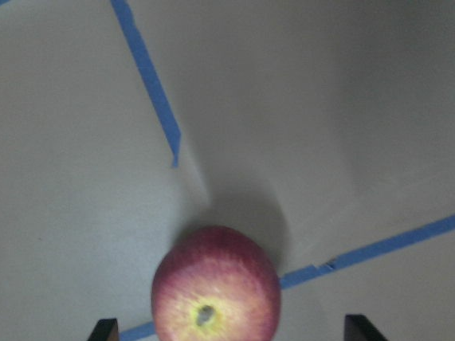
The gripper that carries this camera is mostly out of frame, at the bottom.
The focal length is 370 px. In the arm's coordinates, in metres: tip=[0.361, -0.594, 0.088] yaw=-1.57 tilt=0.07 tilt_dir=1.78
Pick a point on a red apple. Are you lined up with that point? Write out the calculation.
Red apple: pixel (217, 299)
Spot straight below the gripper: (228, 298)
Gap right in the image ≈ -0.006 m
Gap up in the image ≈ 0.000 m
Image right, in the arm's axes = (cos(yaw), sin(yaw)) = (cos(-1.57), sin(-1.57)) = (0.001, -1.000)
Image up, in the arm's axes = (-sin(yaw), cos(yaw)) = (1.000, 0.001)
Move = gap right · image right + gap up · image up = -0.006 · (0.001, -1.000) + 0.000 · (1.000, 0.001) = (0.000, 0.006) m
New position = tip + move = (0.361, -0.594) + (0.000, 0.006) = (0.361, -0.588) m
Length of the move = √(0.000² + 0.006²) = 0.006 m
Lined up (within 0.02 m)? 0.006 < 0.02, so yes
